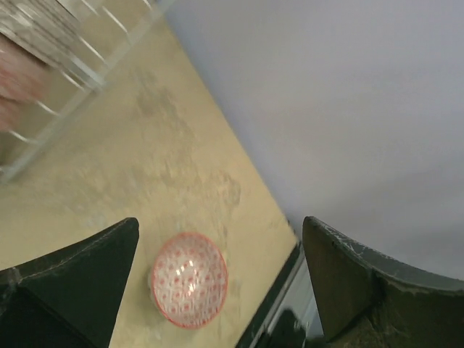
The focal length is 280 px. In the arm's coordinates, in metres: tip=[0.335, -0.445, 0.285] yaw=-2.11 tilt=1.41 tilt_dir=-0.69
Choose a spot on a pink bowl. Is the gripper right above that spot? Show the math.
Pink bowl: pixel (25, 74)
Going straight down, the gripper lands at: (71, 285)
Offset right in the image ~ -0.110 m
Offset up in the image ~ 0.136 m
Image right, in the arm's axes = (cos(yaw), sin(yaw)) = (cos(-2.11), sin(-2.11)) = (-0.513, -0.858)
Image up, in the arm's axes = (-sin(yaw), cos(yaw)) = (0.858, -0.513)
Move = offset right * image right + offset up * image up = -0.110 * (-0.513, -0.858) + 0.136 * (0.858, -0.513) = (0.173, 0.025) m
Target = tip + move = (0.335, -0.445) + (0.173, 0.025) = (0.508, -0.420) m
Distance to move = sqrt(0.173**2 + 0.025**2) = 0.175 m
Lined up (within 0.02 m)? 0.175 >= 0.02, so no
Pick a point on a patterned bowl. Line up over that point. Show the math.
Patterned bowl: pixel (189, 273)
Going straight down, the gripper lands at: (71, 285)
Offset right in the image ~ 0.140 m
Offset up in the image ~ 0.028 m
Image right, in the arm's axes = (cos(yaw), sin(yaw)) = (cos(-2.11), sin(-2.11)) = (-0.513, -0.858)
Image up, in the arm's axes = (-sin(yaw), cos(yaw)) = (0.858, -0.513)
Move = offset right * image right + offset up * image up = 0.140 * (-0.513, -0.858) + 0.028 * (0.858, -0.513) = (-0.048, -0.134) m
Target = tip + move = (0.335, -0.445) + (-0.048, -0.134) = (0.287, -0.579) m
Distance to move = sqrt((-0.048)**2 + (-0.134)**2) = 0.142 m
Lined up before the move (within 0.02 m)? 0.142 >= 0.02, so no
